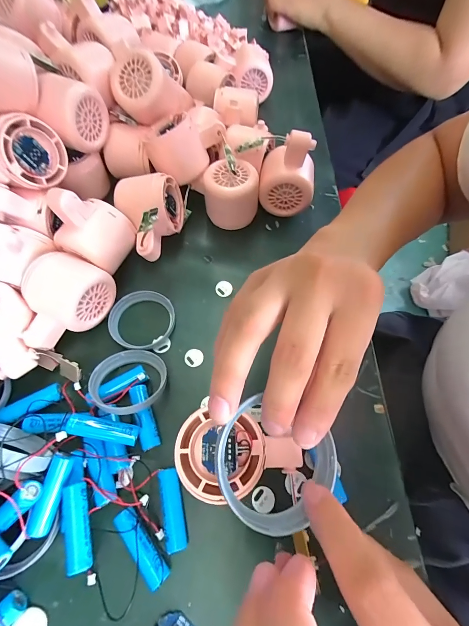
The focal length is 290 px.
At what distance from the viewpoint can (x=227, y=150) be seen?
0.286 meters

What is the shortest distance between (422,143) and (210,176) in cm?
20.0

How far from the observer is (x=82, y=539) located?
0.609 ft

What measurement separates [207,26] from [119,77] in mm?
344

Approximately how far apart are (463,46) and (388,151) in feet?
0.568

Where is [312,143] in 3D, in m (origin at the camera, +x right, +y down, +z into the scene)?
(0.075, -0.164, 0.283)

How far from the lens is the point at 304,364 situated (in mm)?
124

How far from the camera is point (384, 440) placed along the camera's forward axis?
23.6 centimetres

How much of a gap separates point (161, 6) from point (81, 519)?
698 millimetres

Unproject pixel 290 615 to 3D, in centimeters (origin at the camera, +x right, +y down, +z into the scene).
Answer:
(1.7, 9.2, 9.0)

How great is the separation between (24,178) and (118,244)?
95mm

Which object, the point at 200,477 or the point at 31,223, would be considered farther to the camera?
the point at 31,223

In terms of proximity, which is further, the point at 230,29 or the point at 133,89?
the point at 230,29

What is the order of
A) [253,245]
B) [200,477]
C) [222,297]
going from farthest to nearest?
[253,245] → [222,297] → [200,477]

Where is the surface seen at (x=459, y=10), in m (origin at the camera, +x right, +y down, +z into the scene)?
(0.324, -0.437, 0.425)

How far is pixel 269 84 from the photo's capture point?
1.374 feet

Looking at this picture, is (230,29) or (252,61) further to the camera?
(230,29)

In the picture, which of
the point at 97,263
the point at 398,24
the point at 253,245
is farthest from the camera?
the point at 398,24

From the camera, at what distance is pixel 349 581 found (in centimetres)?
9.9

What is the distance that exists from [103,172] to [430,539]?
49.8 cm

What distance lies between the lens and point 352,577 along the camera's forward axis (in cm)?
9.9

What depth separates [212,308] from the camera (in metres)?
0.290

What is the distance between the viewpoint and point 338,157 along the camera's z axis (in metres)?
0.623
